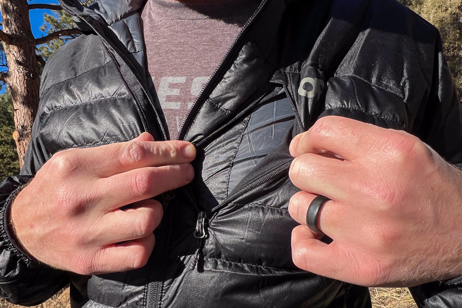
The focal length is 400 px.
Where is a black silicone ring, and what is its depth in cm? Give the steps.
Pixel: (315, 213)
Endpoints: (311, 230), (319, 195)
Span in pixels = sqrt((319 - 311)**2 + (230 - 195)**2) = 36 px
Real span ~ 2.2 cm
Depth = focal length * real span / span in pixels = 400 * 2.2 / 36 = 24.4 cm
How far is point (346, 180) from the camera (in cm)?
23.2
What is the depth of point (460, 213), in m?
0.24
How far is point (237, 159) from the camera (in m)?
0.31
